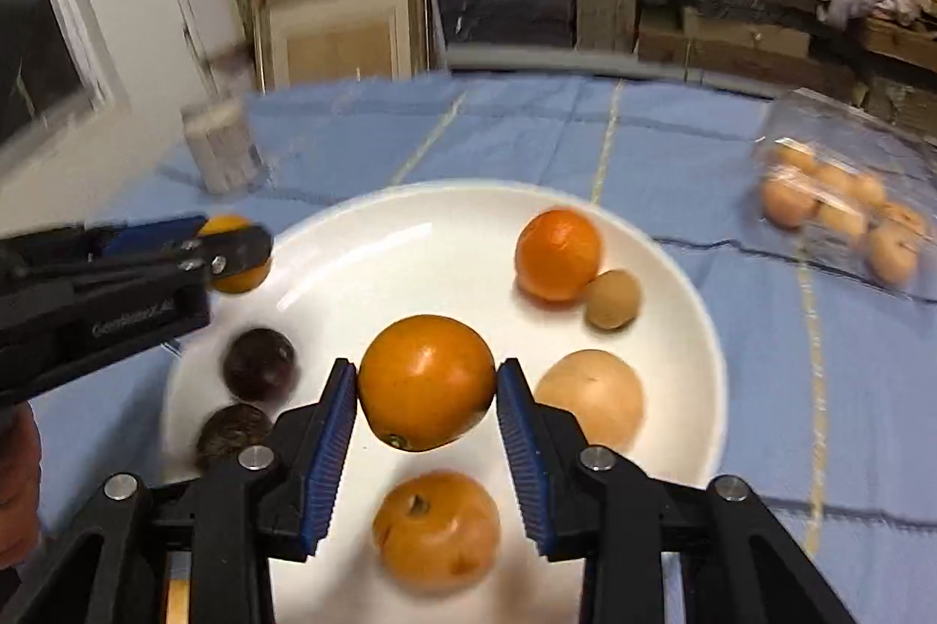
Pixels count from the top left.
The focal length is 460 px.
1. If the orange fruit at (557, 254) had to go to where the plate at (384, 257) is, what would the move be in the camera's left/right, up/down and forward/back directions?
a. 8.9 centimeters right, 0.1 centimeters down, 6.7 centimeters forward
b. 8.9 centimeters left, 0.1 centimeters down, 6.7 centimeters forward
b. 8.9 centimeters left, 0.1 centimeters down, 6.7 centimeters forward
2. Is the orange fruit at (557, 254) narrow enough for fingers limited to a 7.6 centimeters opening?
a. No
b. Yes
b. Yes
